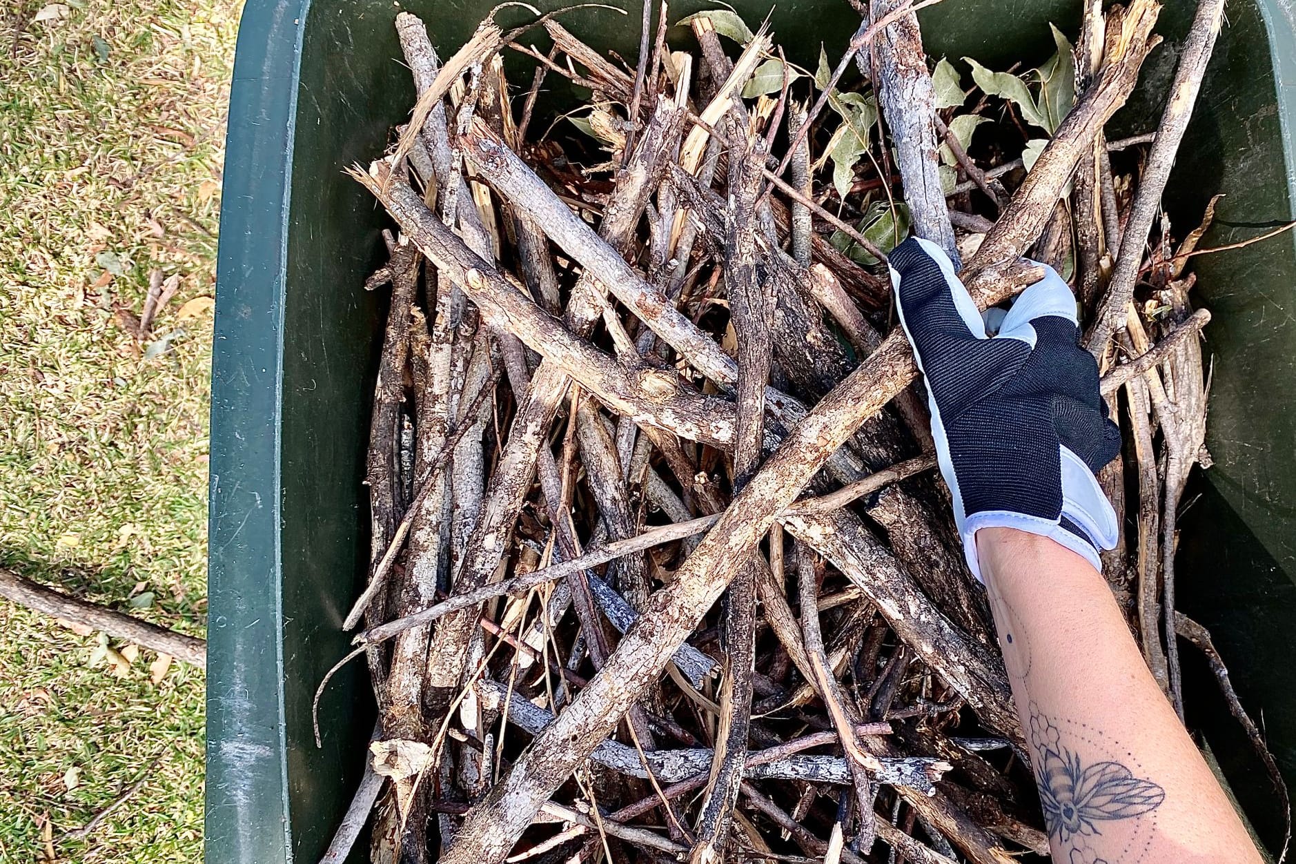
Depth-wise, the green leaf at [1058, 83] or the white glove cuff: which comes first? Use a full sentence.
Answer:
Comparing the green leaf at [1058, 83] with the white glove cuff, the nearer to the camera is the white glove cuff.
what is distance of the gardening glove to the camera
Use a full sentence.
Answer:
In camera coordinates, the gardening glove has a depth of 42.3 centimeters.
